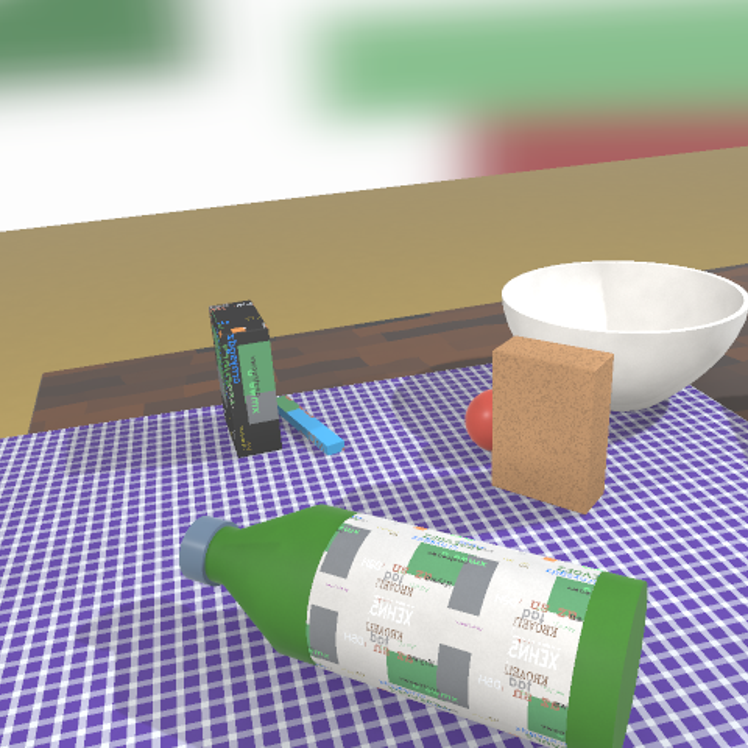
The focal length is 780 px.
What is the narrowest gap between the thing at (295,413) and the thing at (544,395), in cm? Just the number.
10.3

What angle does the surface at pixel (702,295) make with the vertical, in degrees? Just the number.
16

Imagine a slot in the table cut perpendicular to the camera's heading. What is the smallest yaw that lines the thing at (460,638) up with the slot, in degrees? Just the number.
26

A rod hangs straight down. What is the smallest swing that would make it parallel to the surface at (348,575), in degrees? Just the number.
52

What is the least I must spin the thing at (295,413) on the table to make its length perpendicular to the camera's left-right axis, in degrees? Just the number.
30

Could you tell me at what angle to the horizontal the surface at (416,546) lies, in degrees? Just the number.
1

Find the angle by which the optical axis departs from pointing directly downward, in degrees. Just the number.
67

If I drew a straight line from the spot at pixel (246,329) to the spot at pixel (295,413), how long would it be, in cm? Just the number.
9.1

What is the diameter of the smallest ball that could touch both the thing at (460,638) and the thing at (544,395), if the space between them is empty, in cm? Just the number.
10.8

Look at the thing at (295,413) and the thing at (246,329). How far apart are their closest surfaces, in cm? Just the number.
0.7

